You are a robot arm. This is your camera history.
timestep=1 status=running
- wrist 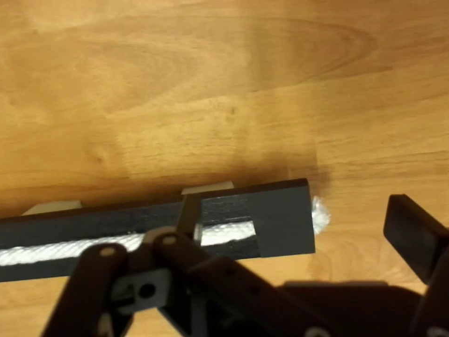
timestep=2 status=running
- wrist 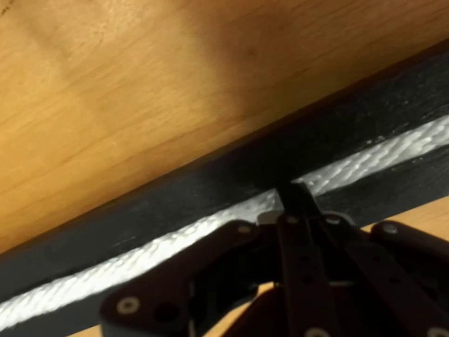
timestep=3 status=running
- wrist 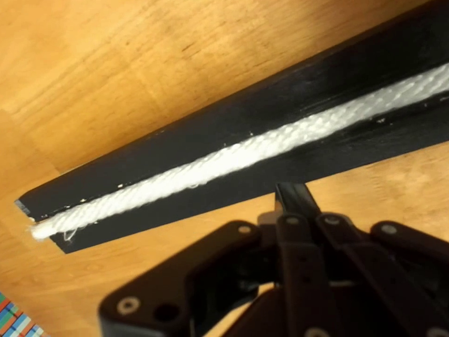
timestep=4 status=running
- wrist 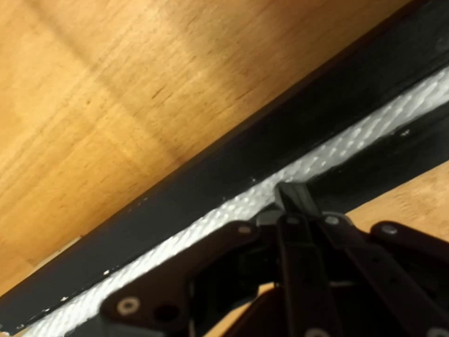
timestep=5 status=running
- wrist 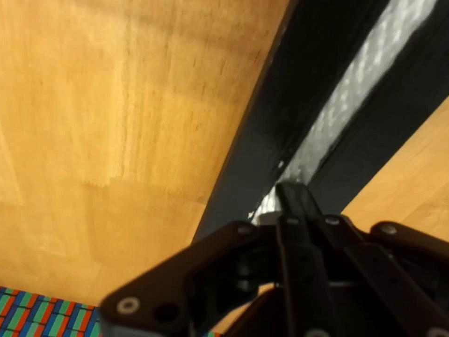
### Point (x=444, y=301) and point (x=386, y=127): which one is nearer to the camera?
Point (x=444, y=301)

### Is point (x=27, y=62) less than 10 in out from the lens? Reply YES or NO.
YES

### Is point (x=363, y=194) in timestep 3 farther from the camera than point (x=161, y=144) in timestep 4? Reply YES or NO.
YES

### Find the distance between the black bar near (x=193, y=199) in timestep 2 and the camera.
7 in

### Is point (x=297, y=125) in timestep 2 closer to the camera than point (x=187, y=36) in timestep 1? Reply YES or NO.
YES

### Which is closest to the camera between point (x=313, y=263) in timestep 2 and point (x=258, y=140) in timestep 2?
Point (x=313, y=263) in timestep 2

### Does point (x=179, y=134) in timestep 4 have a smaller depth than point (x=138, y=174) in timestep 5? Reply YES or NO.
YES

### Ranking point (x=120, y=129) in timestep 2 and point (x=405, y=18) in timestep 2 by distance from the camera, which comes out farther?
Point (x=120, y=129) in timestep 2

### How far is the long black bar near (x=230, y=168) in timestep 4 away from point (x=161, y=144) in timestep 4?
3 in

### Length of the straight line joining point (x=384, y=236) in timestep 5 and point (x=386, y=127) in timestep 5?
2 in

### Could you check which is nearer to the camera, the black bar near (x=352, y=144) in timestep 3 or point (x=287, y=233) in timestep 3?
Point (x=287, y=233) in timestep 3

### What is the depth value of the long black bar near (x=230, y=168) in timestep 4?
7 in

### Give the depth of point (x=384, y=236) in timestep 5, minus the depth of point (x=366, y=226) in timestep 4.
-5 in

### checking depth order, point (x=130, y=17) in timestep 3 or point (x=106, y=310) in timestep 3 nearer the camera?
Point (x=106, y=310) in timestep 3

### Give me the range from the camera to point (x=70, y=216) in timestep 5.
13 in

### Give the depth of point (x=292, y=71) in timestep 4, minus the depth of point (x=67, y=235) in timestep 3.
-4 in

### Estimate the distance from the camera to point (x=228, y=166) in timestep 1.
13 in

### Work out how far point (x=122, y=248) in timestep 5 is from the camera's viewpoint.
14 in

